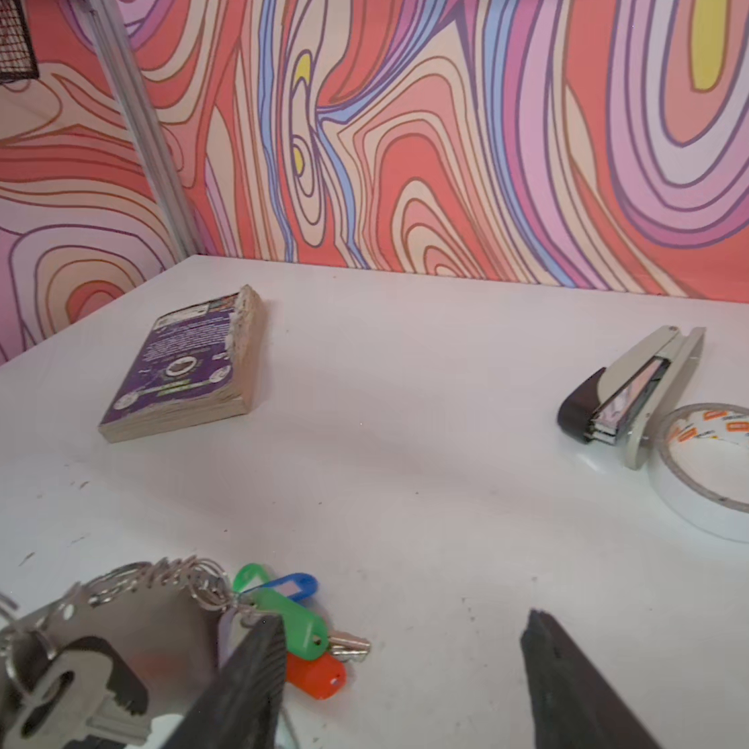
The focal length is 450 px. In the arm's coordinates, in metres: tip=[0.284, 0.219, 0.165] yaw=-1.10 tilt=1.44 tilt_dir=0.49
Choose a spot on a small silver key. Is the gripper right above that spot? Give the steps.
Small silver key: pixel (68, 712)
Spot straight below the gripper: below the image
Error right in the image ≈ -0.085 m
Error up in the image ≈ 0.002 m
Image right, in the arm's axes = (cos(yaw), sin(yaw)) = (cos(-1.10), sin(-1.10)) = (0.454, -0.891)
Image up, in the arm's axes = (-sin(yaw), cos(yaw)) = (0.891, 0.454)
Move = error right · image right + error up · image up = -0.085 · (0.454, -0.891) + 0.002 · (0.891, 0.454) = (-0.037, 0.077) m
Target = tip + move = (0.284, 0.219) + (-0.037, 0.077) = (0.247, 0.296) m
Length of the move = √((-0.037)² + 0.077²) = 0.085 m
Lined up (within 0.02 m)? 0.085 ≥ 0.02, so no
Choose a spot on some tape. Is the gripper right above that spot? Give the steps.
Tape: pixel (739, 471)
Spot straight below the gripper: below the image
Error right in the image ≈ 0.213 m
Error up in the image ≈ 0.164 m
Image right, in the arm's axes = (cos(yaw), sin(yaw)) = (cos(-1.10), sin(-1.10)) = (0.454, -0.891)
Image up, in the arm's axes = (-sin(yaw), cos(yaw)) = (0.891, 0.454)
Move = error right · image right + error up · image up = 0.213 · (0.454, -0.891) + 0.164 · (0.891, 0.454) = (0.243, -0.115) m
Target = tip + move = (0.284, 0.219) + (0.243, -0.115) = (0.527, 0.104) m
Length of the move = √(0.243² + (-0.115)²) = 0.269 m
Lined up (within 0.02 m)? 0.269 ≥ 0.02, so no
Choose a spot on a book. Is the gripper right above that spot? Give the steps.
Book: pixel (189, 381)
Spot straight below the gripper: below the image
Error right in the image ≈ -0.210 m
Error up in the image ≈ 0.303 m
Image right, in the arm's axes = (cos(yaw), sin(yaw)) = (cos(-1.10), sin(-1.10)) = (0.454, -0.891)
Image up, in the arm's axes = (-sin(yaw), cos(yaw)) = (0.891, 0.454)
Move = error right · image right + error up · image up = -0.210 · (0.454, -0.891) + 0.303 · (0.891, 0.454) = (0.175, 0.325) m
Target = tip + move = (0.284, 0.219) + (0.175, 0.325) = (0.459, 0.544) m
Length of the move = √(0.175² + 0.325²) = 0.369 m
Lined up (within 0.02 m)? 0.369 ≥ 0.02, so no
